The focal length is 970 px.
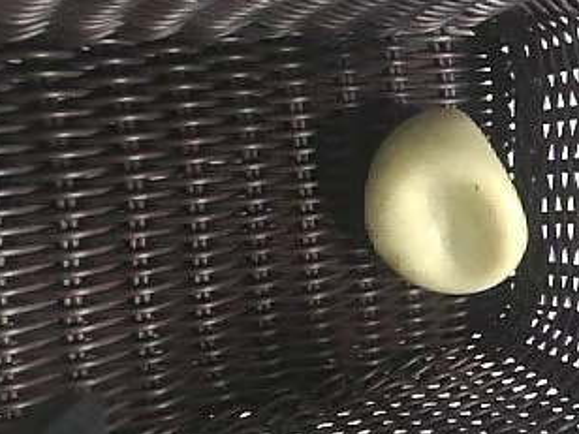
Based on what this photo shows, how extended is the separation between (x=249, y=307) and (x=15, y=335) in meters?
0.07

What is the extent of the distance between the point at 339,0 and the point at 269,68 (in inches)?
1.79

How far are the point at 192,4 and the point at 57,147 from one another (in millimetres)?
62

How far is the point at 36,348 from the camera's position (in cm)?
28.9

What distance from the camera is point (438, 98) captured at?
35.4 centimetres

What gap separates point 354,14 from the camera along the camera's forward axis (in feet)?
0.98

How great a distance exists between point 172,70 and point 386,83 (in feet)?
0.26

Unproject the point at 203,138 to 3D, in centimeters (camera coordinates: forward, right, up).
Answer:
(30.7, -2.6, 2.5)

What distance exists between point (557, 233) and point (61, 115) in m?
0.19

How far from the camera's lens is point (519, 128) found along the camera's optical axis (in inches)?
14.59

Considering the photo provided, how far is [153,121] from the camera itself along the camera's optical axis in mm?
299

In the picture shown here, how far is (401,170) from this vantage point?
32.0 cm

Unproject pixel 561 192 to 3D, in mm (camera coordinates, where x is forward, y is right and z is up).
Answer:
(357, 102, 9)

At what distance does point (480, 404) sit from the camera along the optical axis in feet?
1.11

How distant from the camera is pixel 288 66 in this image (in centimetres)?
31.9

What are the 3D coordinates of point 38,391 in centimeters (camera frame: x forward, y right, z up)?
(29.0, -7.2, -5.1)

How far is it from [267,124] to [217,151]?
0.066 ft

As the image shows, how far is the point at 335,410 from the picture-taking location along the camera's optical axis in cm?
32.7
